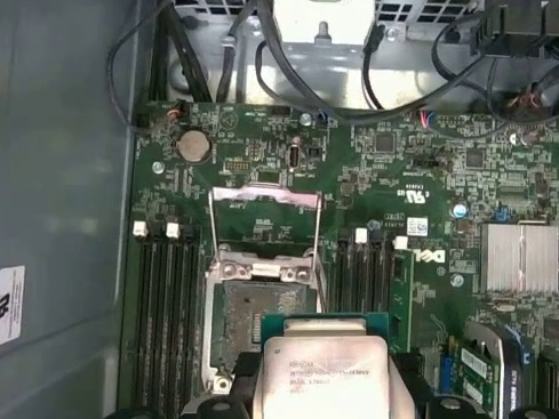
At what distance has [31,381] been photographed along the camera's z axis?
20.7 cm

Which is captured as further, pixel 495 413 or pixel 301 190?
pixel 301 190

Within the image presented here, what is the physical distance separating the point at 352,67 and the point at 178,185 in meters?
0.14

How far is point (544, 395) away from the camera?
26.8 cm

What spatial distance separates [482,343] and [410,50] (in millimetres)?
193

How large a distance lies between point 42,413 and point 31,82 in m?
0.15

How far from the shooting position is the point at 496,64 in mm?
275

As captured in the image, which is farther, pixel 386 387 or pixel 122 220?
pixel 122 220

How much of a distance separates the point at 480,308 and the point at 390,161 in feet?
0.36

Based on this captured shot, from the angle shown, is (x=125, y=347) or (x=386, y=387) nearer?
(x=386, y=387)

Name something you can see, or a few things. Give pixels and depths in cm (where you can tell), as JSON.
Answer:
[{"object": "green motherboard", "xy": [418, 161], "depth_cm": 28.1}, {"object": "cpu cover", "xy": [266, 195]}, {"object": "silver heatsink", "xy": [522, 258], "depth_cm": 27.0}]

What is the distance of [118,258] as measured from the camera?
29.0 centimetres

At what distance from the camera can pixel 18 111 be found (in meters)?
0.18

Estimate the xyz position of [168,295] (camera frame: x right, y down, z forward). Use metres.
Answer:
(-0.070, 0.054, 0.294)

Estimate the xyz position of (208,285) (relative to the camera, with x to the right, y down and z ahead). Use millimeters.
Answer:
(-44, 48, 291)

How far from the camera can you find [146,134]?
11.77 inches

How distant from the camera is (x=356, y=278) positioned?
0.927 feet

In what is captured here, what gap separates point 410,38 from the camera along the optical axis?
30.9 cm
